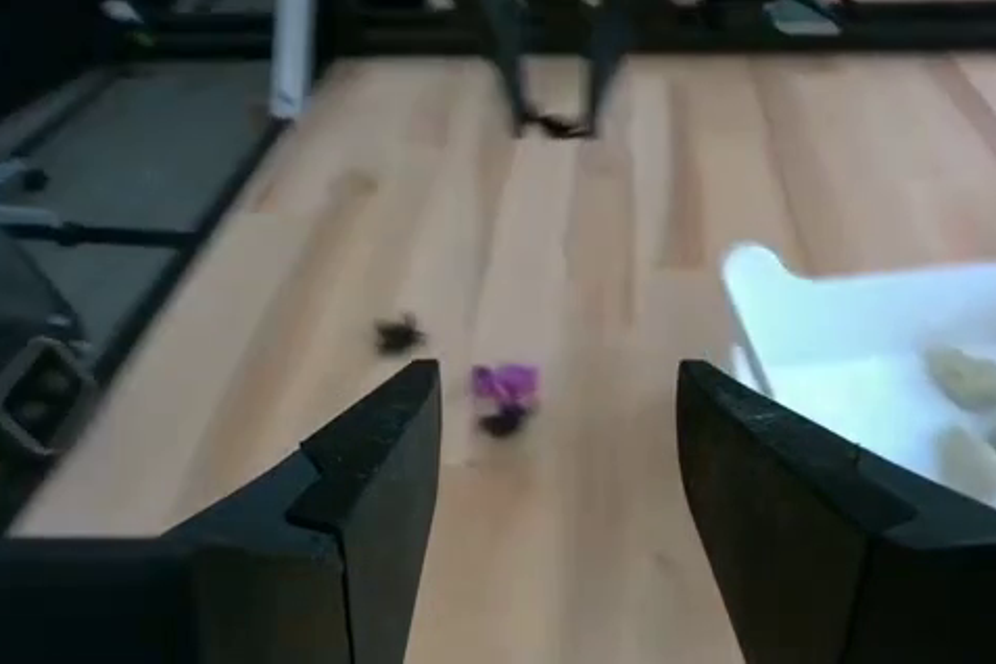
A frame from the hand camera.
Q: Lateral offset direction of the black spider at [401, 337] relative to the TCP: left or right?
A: Left
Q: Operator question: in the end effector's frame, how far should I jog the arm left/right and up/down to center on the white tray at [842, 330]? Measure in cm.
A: Right by 14.5 cm / down by 7.5 cm
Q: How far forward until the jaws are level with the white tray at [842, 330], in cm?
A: Roughly 19.3 cm
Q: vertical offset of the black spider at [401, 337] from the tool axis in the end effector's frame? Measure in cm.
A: Down by 9.9 cm
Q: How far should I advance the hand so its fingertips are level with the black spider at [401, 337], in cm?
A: Roughly 23.8 cm
